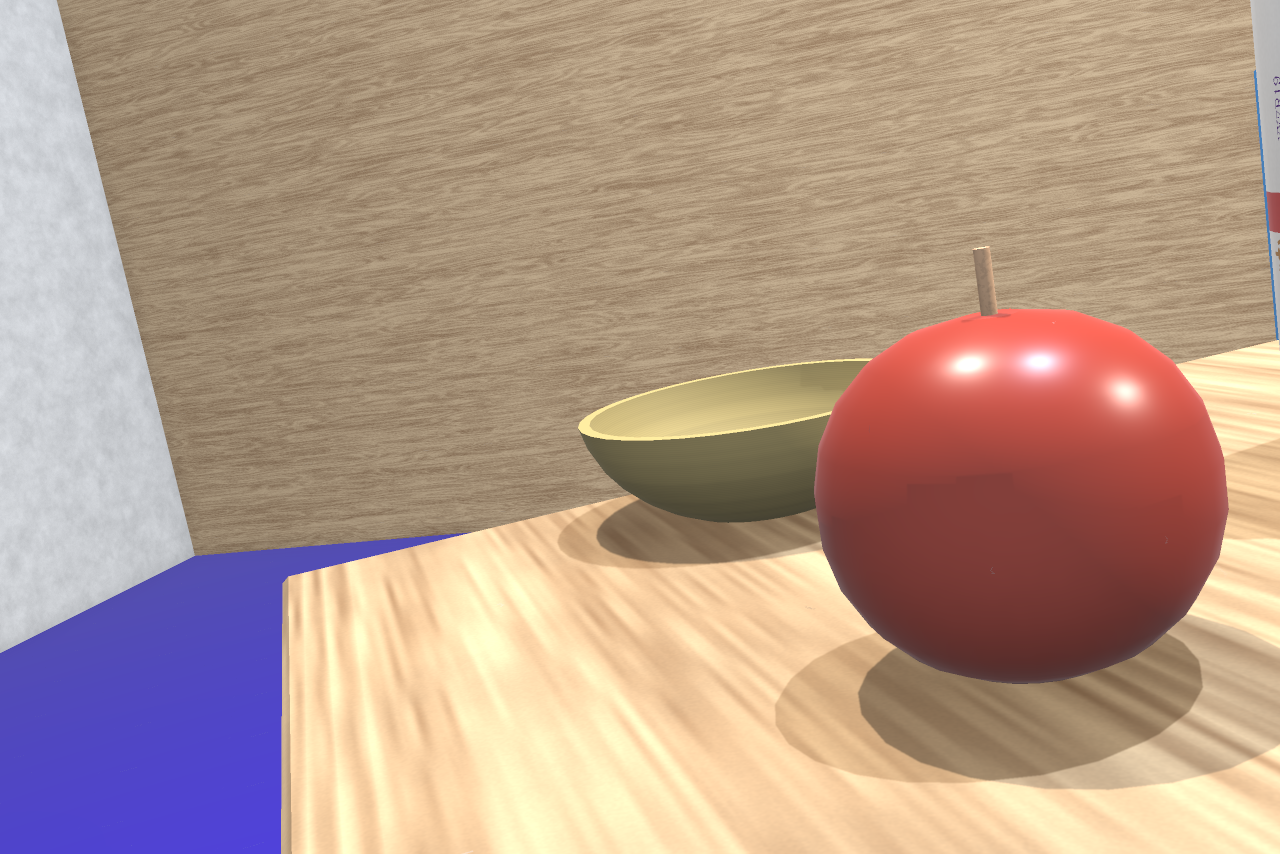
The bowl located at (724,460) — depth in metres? 0.28 m
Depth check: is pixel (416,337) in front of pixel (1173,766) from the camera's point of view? No
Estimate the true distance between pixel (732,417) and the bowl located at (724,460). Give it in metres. 0.08 m
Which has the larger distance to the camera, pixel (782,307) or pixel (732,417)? Pixel (782,307)
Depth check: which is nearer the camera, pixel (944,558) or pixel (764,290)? Pixel (944,558)
